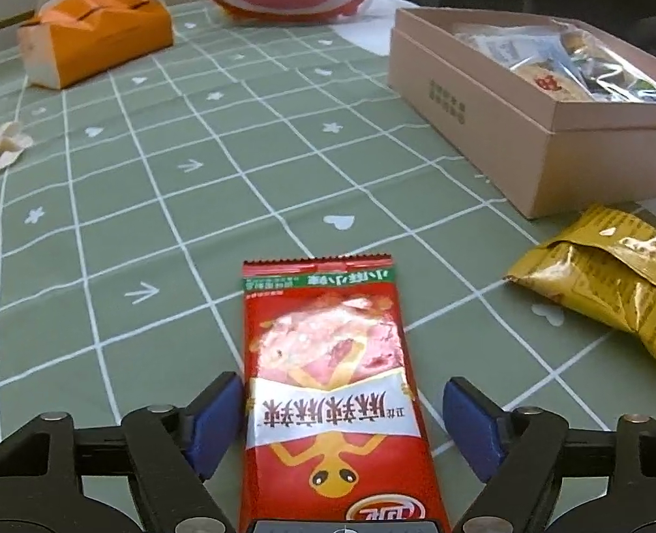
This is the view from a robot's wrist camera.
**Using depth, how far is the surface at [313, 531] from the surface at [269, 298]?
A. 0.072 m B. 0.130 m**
B. 0.130 m

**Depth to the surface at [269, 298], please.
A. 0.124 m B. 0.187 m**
B. 0.187 m

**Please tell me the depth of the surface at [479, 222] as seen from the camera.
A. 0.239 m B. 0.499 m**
A. 0.239 m

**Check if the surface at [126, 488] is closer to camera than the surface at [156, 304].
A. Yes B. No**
A. Yes

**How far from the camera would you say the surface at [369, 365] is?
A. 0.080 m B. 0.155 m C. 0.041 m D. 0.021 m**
B. 0.155 m

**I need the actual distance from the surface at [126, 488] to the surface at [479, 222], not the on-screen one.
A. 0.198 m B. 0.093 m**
A. 0.198 m

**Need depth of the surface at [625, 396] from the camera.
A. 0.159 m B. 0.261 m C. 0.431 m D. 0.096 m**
A. 0.159 m

